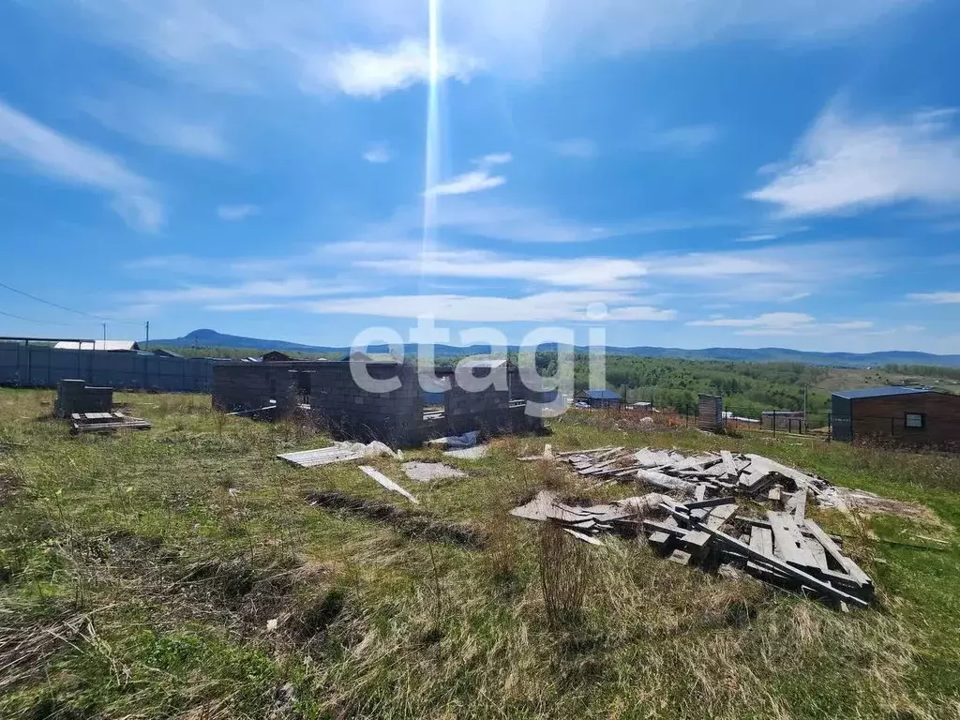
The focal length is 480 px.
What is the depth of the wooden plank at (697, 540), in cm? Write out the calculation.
Opposite edges: (680, 538), (709, 538)
Real size ≈ 28.9 cm
Size in pixels = 709 − 680 = 29 px
Distance = focal length × real size ÷ size in pixels = 480 × 28.9 ÷ 29 = 478.3 cm
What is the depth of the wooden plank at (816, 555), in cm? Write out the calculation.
Opposite edges: (804, 537), (827, 573)
Real size ≈ 41.4 cm
Size in pixels = √((827 − 804)² + (573 − 537)²) = 43 px
Distance = focal length × real size ÷ size in pixels = 480 × 41.4 ÷ 43 = 462.1 cm
